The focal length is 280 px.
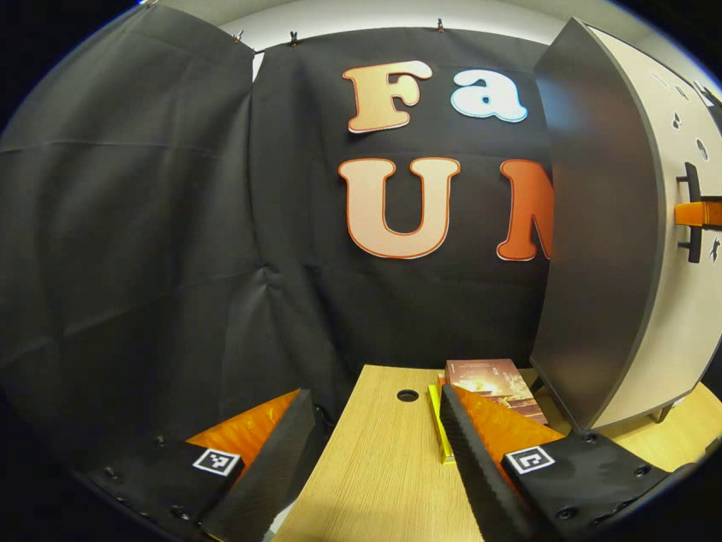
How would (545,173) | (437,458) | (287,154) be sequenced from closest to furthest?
(437,458) < (545,173) < (287,154)

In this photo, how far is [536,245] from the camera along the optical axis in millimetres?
624

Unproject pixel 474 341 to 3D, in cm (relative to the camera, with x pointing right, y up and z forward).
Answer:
(33.4, -23.8, 73.2)

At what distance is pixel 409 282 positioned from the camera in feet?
2.458

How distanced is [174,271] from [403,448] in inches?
26.01

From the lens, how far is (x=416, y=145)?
2.215 feet

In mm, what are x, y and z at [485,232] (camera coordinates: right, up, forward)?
(327, 115, 664)

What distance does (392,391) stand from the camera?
0.663 metres

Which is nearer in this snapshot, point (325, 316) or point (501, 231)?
point (501, 231)

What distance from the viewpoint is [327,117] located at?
713 mm

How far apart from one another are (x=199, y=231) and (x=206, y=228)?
0.025m

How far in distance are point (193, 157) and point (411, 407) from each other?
89.1 cm

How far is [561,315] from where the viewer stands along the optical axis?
0.440 meters

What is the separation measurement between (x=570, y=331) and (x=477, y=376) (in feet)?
0.768

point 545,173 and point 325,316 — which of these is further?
point 325,316

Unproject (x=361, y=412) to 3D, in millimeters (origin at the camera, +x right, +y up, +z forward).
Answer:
(-2, -383, 572)

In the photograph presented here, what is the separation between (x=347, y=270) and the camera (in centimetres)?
81.2

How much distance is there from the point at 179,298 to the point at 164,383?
24.2 cm

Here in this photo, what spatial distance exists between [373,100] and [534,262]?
71.2cm

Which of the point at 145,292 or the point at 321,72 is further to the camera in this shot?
the point at 321,72

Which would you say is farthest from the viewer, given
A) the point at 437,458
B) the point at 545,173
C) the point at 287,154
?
the point at 287,154

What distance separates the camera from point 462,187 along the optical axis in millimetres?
661

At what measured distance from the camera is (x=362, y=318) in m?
0.829
